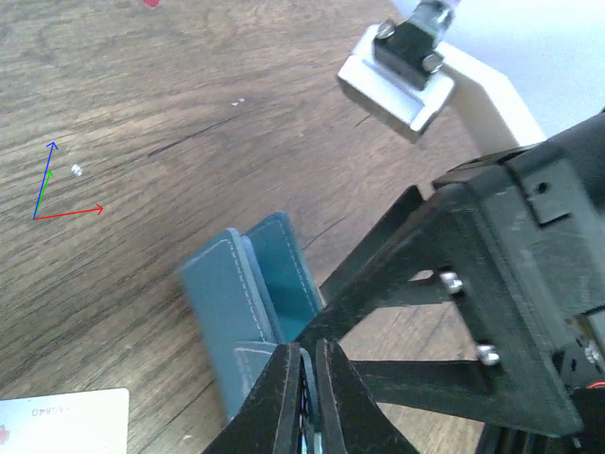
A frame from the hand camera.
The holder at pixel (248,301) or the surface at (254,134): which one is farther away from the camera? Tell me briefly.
That's the surface at (254,134).

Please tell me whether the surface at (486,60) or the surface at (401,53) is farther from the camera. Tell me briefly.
It would be the surface at (486,60).

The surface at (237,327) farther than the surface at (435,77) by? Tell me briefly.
Something like 2.1 centimetres.

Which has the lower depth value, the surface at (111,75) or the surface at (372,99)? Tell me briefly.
I'd say the surface at (372,99).

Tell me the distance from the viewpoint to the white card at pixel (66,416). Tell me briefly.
I'd estimate 15.4 centimetres.

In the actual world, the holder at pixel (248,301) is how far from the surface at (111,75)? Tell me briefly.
Around 17.7 centimetres, point to point.

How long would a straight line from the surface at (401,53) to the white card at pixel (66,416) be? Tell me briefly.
The distance is about 19.4 centimetres.

